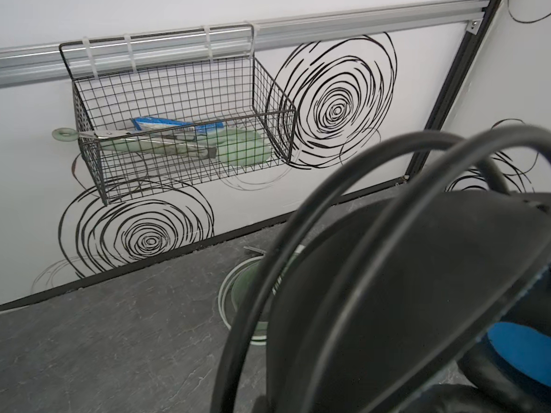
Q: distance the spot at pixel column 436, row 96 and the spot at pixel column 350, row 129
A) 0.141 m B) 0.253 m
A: B
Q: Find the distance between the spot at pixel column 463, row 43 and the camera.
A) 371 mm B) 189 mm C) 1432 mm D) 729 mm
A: D
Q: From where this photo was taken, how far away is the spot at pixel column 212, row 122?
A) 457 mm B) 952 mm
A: A
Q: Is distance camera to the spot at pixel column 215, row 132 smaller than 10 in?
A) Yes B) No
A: B
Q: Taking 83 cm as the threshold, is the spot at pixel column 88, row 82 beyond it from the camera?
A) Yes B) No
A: B
